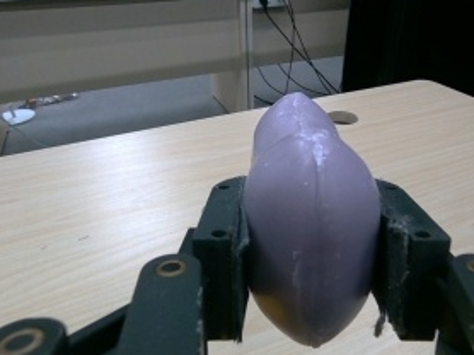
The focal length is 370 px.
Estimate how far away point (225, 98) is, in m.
2.374
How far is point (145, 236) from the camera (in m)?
0.339
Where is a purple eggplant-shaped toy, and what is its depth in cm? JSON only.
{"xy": [309, 224], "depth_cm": 7.3}
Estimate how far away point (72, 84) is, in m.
1.650
